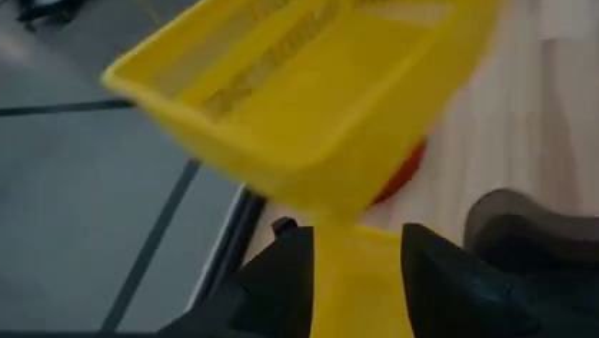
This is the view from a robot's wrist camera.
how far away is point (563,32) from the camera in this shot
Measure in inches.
17.8 in or so.

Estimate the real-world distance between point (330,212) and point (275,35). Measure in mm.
My estimate is 120 mm.

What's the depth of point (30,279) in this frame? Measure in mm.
It's about 1823 mm away.

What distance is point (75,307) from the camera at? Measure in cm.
Close to 163.9 cm.

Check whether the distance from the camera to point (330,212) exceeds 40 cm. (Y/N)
N.

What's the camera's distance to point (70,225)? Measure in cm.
Its depth is about 194.3 cm.

